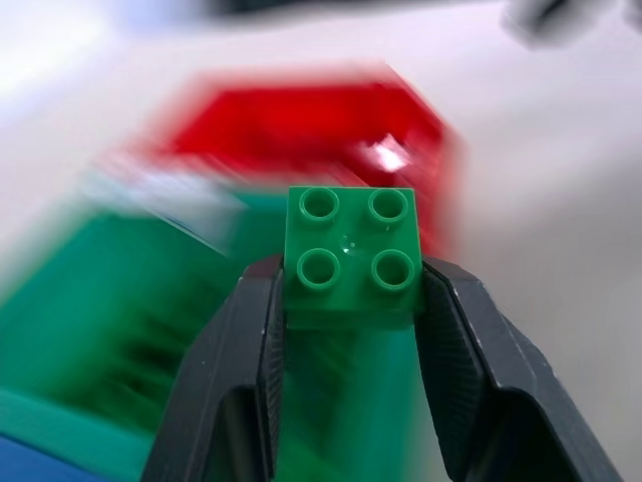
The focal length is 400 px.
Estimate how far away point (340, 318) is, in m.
0.089
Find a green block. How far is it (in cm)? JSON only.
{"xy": [351, 256], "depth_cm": 8.9}
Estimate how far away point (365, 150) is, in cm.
28.6
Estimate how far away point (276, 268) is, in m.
0.087
